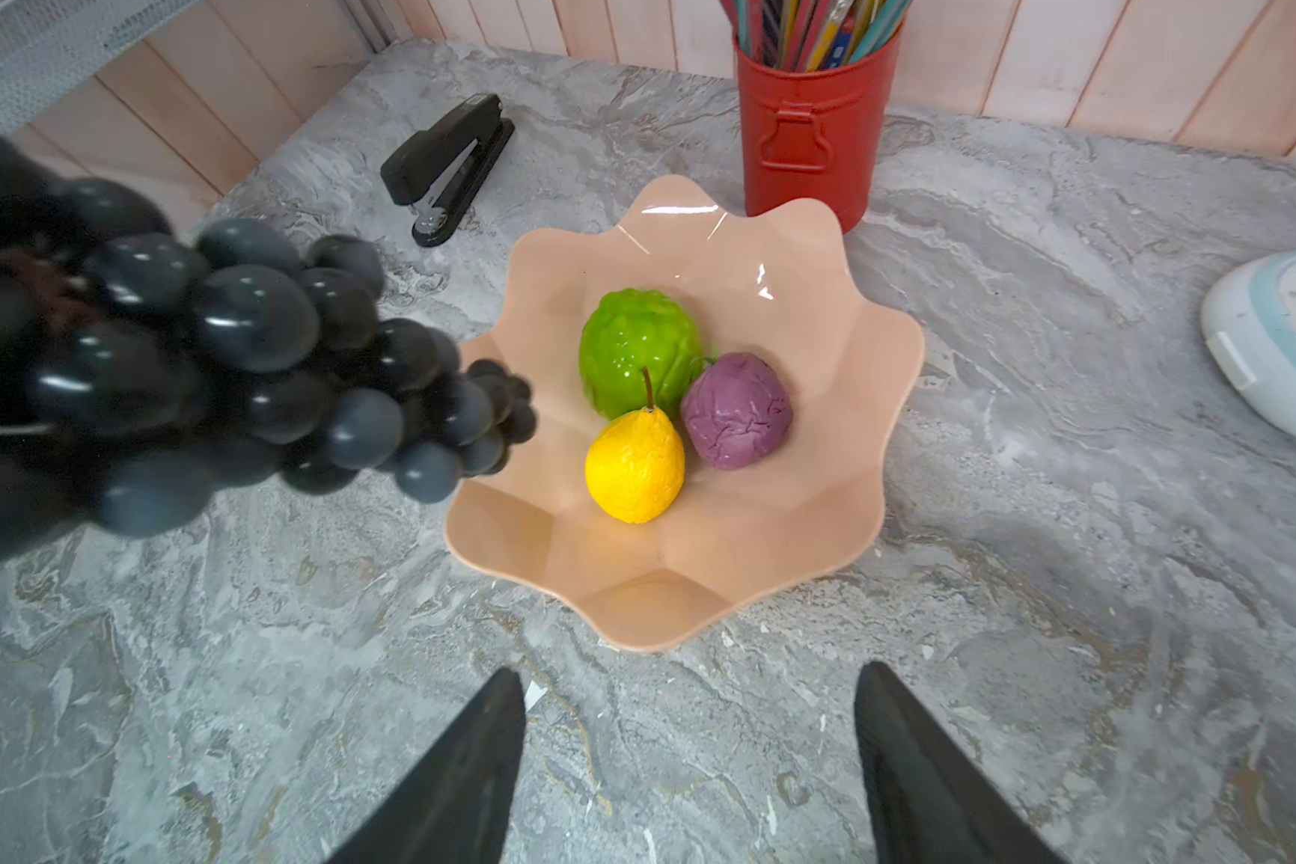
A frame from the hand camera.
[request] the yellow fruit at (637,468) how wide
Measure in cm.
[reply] about 5.3 centimeters
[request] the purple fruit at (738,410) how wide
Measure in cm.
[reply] about 5.5 centimeters
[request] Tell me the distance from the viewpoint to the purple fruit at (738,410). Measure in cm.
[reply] about 24.6 centimeters
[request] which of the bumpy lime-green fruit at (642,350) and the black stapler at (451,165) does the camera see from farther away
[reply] the black stapler
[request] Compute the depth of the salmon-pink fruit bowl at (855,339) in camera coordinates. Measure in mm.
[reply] about 266 millimeters
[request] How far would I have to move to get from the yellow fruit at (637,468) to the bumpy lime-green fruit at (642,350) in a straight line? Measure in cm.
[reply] about 5.6 centimeters
